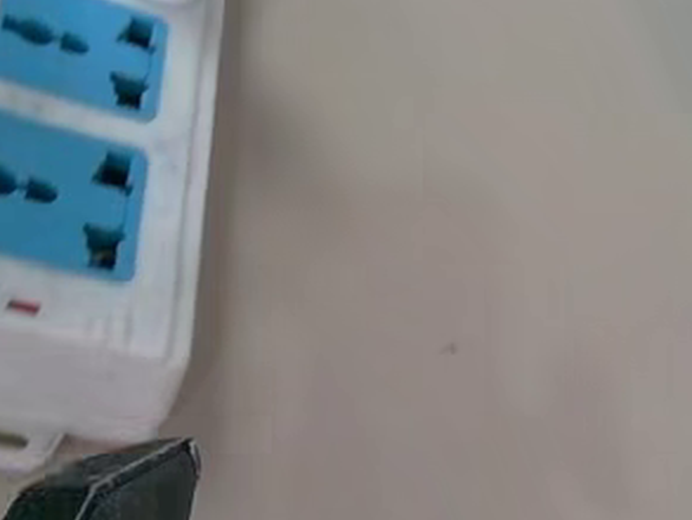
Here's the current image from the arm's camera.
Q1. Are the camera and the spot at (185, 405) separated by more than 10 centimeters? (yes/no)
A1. yes

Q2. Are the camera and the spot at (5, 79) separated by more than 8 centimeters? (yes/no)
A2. yes

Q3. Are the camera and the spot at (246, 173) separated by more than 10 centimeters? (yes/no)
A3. yes

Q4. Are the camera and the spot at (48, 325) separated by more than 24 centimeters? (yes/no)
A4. no

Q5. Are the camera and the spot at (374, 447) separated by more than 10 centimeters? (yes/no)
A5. yes

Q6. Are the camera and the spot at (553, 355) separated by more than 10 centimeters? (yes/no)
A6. yes

